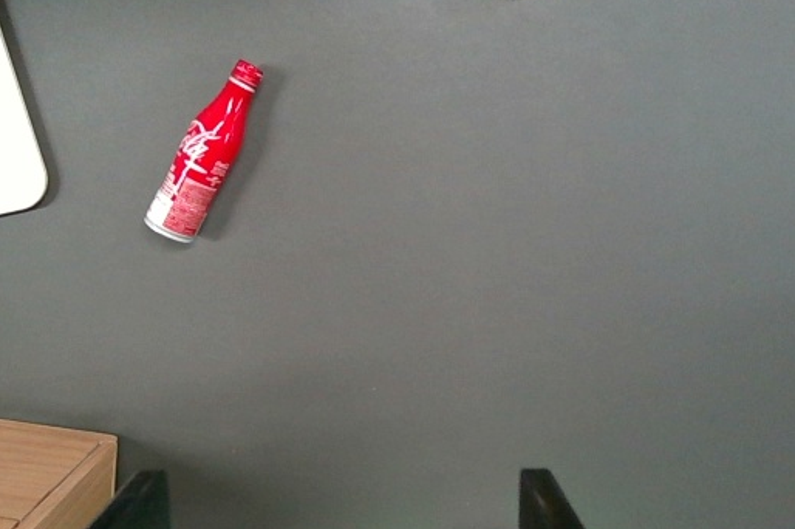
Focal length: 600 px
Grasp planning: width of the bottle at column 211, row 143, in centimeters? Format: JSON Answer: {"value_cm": 5.2}
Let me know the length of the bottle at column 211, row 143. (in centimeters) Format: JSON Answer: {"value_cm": 18.9}
